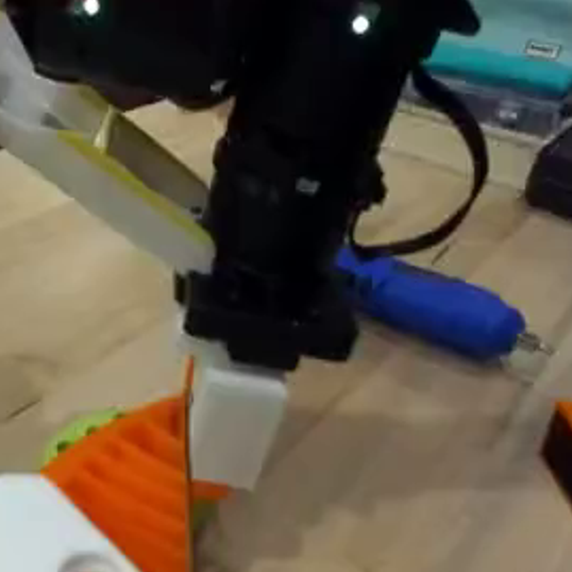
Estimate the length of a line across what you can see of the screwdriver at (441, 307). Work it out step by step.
True size: about 4.6 cm
Endpoints: (430, 340), (452, 278)
Apparent size = sqrt((452 - 430)^2 + (340 - 278)^2) = 66 px
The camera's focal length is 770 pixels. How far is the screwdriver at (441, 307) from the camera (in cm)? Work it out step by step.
Depth = focal length * true size / apparent size = 770 * 4.6 / 66 = 53.7 cm
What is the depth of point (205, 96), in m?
0.249
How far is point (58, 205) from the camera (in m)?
0.687
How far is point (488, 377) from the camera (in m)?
0.525
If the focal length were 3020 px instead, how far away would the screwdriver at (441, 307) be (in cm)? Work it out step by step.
Depth = focal length * true size / apparent size = 3020 * 4.6 / 66 = 210.5 cm
